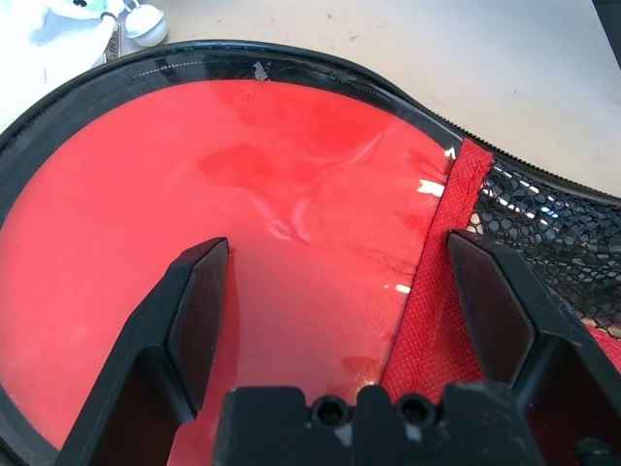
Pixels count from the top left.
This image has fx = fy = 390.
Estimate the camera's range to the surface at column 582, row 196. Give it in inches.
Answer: About 5.0 inches
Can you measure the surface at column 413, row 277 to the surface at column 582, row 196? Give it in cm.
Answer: About 6.4 centimeters
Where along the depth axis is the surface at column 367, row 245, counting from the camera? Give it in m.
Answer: About 0.124 meters
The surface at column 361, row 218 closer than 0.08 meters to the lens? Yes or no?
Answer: No
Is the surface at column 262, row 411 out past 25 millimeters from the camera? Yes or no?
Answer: Yes
